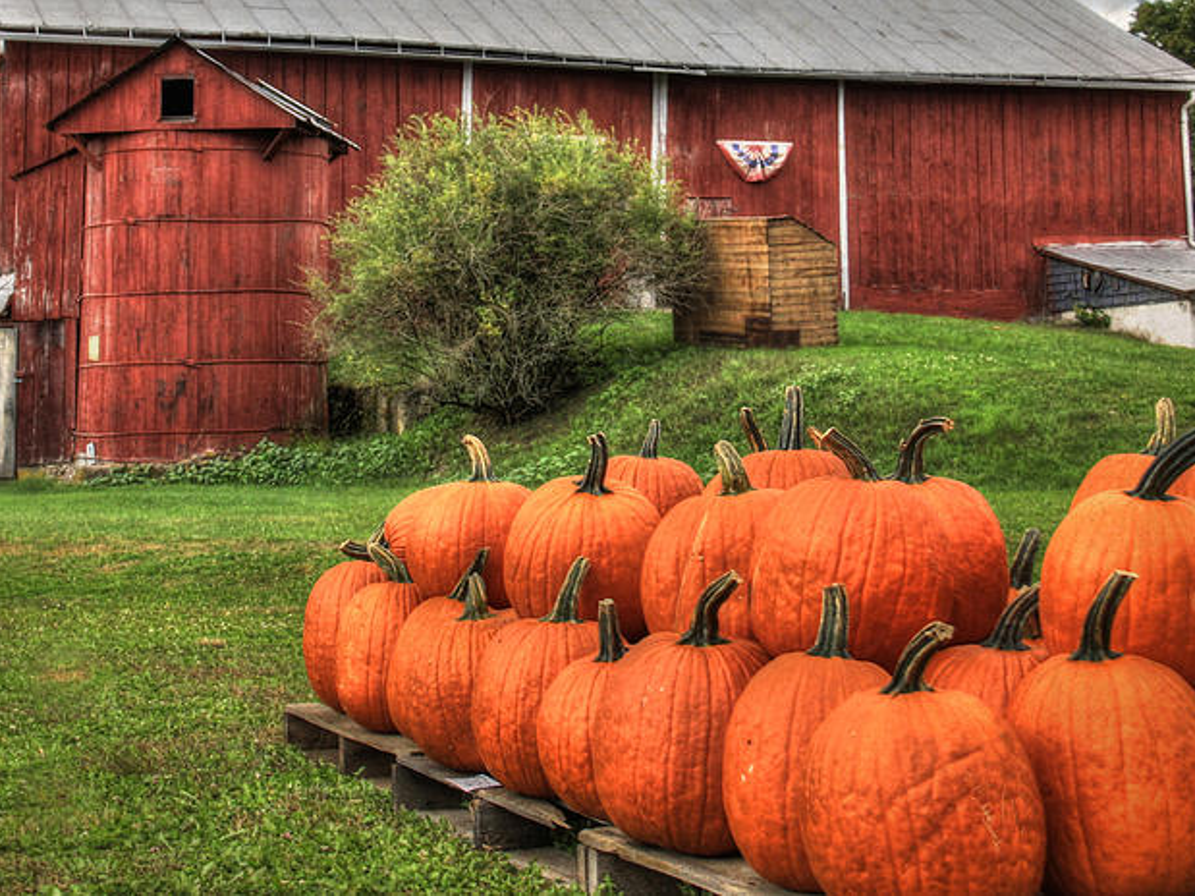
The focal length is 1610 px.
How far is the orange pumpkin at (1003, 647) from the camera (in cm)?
386.1
